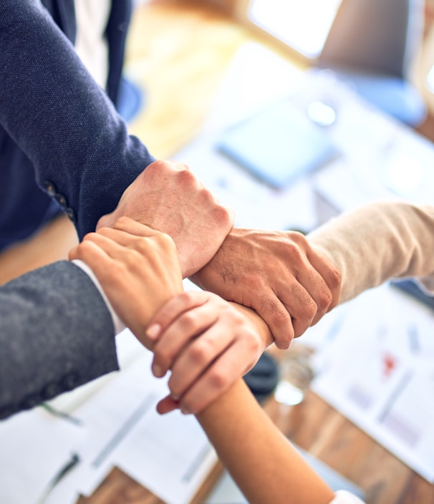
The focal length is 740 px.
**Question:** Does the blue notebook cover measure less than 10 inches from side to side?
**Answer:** Yes

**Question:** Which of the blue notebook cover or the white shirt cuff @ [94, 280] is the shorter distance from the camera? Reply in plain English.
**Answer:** The white shirt cuff, it seems.

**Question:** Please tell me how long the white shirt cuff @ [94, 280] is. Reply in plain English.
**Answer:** Around 3.2 inches, longest side.

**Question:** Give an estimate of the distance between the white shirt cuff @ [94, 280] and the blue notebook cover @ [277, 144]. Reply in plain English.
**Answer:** Somewhere around 29.8 inches.

